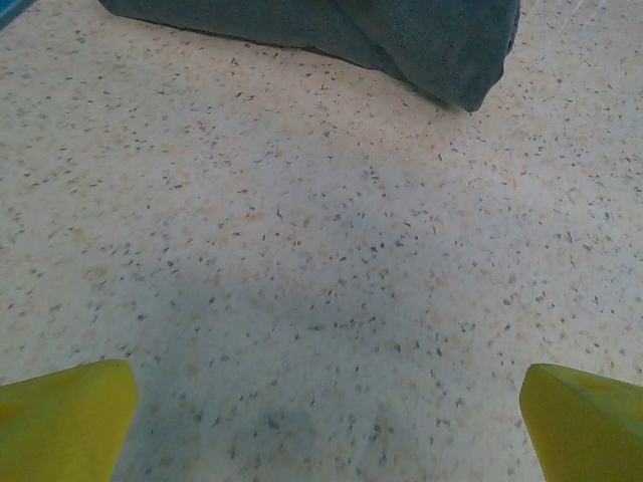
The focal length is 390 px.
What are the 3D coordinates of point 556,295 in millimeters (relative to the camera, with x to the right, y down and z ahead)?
(105, 25, 174)

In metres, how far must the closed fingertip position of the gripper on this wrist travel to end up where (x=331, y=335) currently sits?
0.063

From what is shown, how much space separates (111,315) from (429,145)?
0.170 m

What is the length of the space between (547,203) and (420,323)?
0.320ft

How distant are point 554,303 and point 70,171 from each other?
0.744 feet

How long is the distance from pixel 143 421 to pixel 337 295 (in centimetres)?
8.5

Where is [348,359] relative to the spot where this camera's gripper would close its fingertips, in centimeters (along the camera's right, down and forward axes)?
(0.9, 1.2, 5.9)

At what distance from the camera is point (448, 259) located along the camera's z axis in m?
0.177

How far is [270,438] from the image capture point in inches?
5.40

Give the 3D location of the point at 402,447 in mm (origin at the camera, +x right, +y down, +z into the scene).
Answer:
(29, 75, 140)

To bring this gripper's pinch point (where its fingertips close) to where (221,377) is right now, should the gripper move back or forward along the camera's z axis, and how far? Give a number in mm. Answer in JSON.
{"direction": "forward", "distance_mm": 52}

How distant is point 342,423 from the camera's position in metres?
0.142

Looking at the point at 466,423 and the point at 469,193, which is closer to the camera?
the point at 466,423

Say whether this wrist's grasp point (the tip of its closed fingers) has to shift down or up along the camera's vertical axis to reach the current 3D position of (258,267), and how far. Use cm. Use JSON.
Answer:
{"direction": "up", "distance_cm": 2.3}

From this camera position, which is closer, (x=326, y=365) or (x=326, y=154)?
(x=326, y=365)

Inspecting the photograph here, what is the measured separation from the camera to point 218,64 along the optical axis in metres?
0.218

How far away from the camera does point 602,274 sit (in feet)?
0.596

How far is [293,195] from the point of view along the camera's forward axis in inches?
7.23

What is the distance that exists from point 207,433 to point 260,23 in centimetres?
19.9

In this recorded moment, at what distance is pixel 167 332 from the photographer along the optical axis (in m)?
0.150

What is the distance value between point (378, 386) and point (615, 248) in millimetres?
138

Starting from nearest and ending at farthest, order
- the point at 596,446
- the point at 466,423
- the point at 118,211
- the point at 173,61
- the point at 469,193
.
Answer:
the point at 596,446 → the point at 466,423 → the point at 118,211 → the point at 469,193 → the point at 173,61

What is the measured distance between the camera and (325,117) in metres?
0.207

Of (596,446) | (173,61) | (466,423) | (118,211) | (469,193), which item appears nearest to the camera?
(596,446)

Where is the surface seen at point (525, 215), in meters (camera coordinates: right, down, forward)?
(0.101, -0.012, 0.192)

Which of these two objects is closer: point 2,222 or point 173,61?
point 2,222

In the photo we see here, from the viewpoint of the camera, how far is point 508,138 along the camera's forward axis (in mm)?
215
